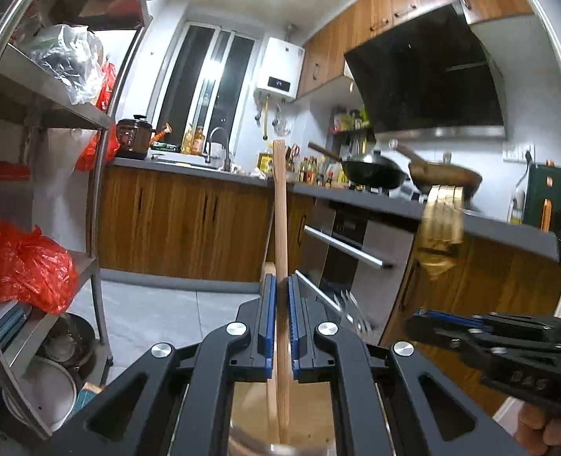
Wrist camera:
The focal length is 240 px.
Q1. is the spot at (191, 91) behind the spot at (349, 220) depth-wise
A1. Yes

Q2. Can you tell if the spot at (255, 163) is closer to the camera than the spot at (209, 167)?
A2. No

Q3. Estimate depth: the spot at (242, 267). No need to be exact. Use a full sentence.
A3. From the lens, the spot at (242, 267) is about 1.6 meters away.

Q4. Range to the spot at (73, 197)? No need to be exact. Use a full sentence.
A4. The distance between the lens and the spot at (73, 197) is 0.9 meters.

Q5. Compute the depth of the spot at (205, 224) in camera coordinates. No need to be exact. Use a full sentence.
A5. The distance from the camera to the spot at (205, 224) comes out to 1.4 meters.

Q6. Quick check: how far is the spot at (205, 224) from the spot at (191, 91)? No need to be exact. Use a full sentence.
A6. The spot at (205, 224) and the spot at (191, 91) are 1.3 meters apart.

